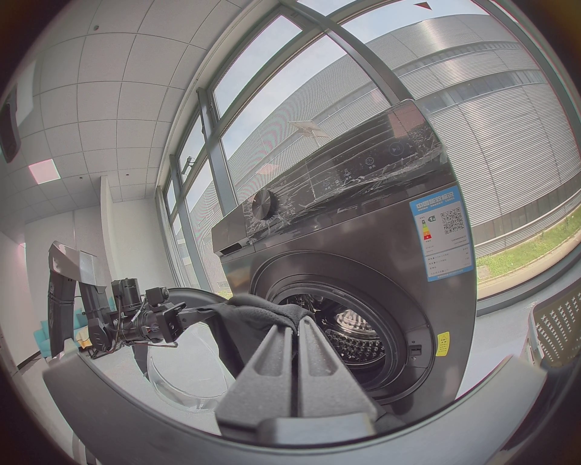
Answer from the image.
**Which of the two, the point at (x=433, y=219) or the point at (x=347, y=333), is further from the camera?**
point at (x=347, y=333)

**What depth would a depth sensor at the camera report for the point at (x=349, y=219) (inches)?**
8.5

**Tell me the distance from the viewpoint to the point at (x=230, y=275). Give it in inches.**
18.1

